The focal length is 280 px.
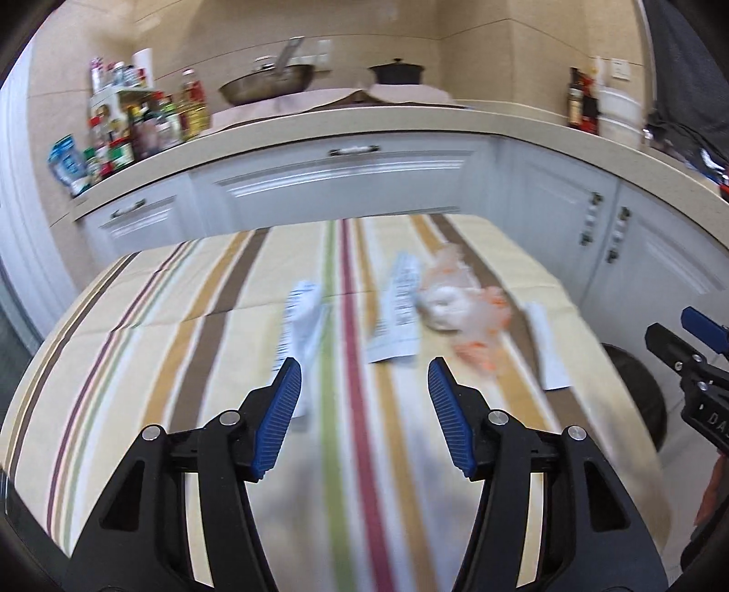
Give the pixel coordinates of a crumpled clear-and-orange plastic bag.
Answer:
(460, 310)

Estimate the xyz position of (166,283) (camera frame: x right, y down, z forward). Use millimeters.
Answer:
(-282, -15, 327)

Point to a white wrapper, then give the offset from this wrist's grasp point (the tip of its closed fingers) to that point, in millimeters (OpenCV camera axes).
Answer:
[300, 318], offset (-50, -16, 83)

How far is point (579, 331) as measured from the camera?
210mm

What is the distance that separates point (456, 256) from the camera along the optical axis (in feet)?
0.79

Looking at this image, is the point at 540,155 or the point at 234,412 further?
the point at 540,155

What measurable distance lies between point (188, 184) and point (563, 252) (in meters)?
0.89

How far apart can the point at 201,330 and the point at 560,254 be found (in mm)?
703

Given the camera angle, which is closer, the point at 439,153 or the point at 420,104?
the point at 420,104

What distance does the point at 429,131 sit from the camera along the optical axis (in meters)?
0.59

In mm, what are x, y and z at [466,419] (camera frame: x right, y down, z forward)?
(31, 38, 77)

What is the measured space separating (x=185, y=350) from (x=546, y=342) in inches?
12.78

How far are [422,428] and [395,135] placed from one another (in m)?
0.63

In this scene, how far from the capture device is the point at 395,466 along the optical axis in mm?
144

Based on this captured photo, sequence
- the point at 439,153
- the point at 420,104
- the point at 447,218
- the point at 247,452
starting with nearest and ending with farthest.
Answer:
the point at 247,452 → the point at 447,218 → the point at 420,104 → the point at 439,153

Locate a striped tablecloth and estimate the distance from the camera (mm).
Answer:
(182, 355), 221 mm

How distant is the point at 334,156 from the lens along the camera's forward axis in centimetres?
57.3

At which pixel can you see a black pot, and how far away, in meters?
(396,70), 0.683 meters

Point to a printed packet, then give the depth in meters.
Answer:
(398, 313), 0.214 meters

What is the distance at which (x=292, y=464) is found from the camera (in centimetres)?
14.7

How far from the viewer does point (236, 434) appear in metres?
0.07

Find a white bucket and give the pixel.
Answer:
(619,114)

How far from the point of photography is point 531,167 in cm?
56.1
